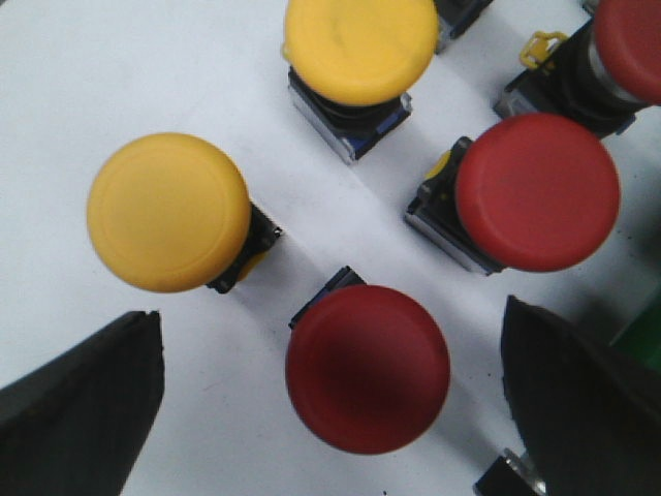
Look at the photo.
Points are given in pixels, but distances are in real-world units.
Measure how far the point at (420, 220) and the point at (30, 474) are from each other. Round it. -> The distance is about 13 cm.
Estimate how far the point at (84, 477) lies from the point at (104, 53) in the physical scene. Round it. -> I'd say 17 cm.
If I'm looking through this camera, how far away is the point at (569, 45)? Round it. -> 16 cm.
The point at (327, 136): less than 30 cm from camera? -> yes
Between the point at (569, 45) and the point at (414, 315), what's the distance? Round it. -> About 10 cm apart.
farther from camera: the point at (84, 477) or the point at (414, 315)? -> I think the point at (414, 315).
